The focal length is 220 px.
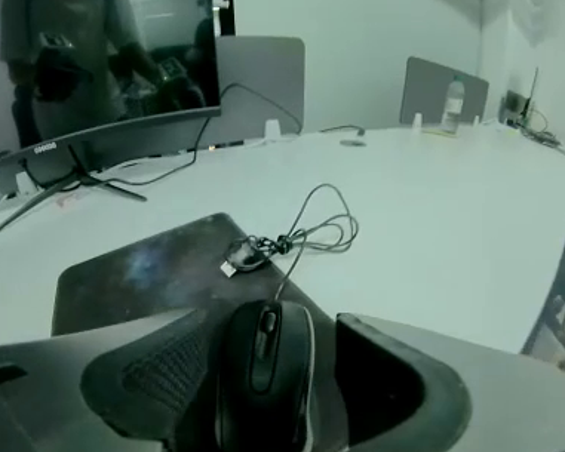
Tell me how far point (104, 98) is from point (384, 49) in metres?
1.106

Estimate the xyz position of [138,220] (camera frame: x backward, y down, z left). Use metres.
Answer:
(-0.275, -0.006, 0.197)

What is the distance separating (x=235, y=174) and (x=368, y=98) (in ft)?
2.813

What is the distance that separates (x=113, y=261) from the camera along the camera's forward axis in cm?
21.1

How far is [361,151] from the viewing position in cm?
50.1

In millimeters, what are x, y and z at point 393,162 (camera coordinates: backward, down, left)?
(-451, -135, -242)

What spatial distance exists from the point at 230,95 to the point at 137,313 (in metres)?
0.468

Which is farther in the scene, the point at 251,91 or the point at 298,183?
the point at 251,91

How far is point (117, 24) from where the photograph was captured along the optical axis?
20.1cm

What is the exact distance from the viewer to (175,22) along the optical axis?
0.770 ft

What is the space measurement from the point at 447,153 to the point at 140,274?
0.720 metres

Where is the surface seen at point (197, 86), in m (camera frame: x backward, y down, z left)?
(-0.305, -0.222, 0.134)

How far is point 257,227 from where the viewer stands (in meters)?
0.268

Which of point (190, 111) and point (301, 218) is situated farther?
point (190, 111)

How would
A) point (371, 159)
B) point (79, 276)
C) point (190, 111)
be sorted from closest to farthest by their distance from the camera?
point (79, 276) < point (190, 111) < point (371, 159)

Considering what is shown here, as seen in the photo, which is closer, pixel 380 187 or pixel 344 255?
pixel 344 255

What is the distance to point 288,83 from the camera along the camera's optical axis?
48.3 cm

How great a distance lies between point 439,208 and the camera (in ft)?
0.991

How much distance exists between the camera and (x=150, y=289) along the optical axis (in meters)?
0.187

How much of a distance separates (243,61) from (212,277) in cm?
46.6

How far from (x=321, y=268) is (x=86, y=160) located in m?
0.538

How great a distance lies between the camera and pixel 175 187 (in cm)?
35.2

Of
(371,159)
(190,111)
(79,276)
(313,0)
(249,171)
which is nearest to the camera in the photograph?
(79,276)
